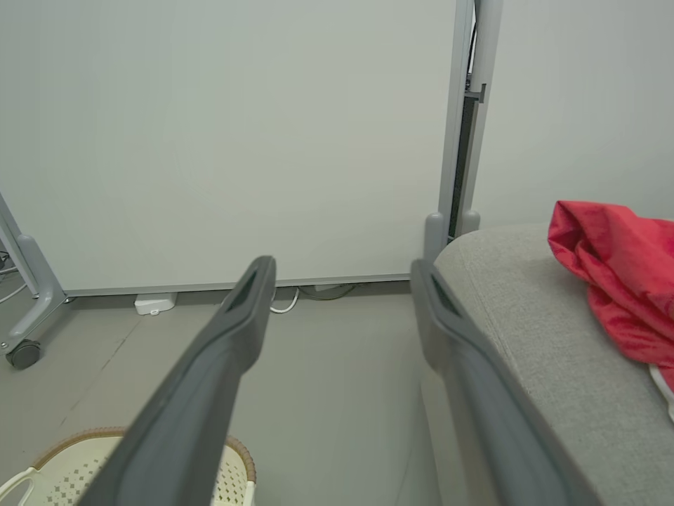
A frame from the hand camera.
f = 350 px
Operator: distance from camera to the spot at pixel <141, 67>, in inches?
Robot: approx. 23.8 in
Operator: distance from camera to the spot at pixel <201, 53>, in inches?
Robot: approx. 23.4 in
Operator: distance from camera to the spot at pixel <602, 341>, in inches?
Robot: approx. 10.5 in
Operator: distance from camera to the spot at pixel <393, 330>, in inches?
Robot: approx. 30.9 in
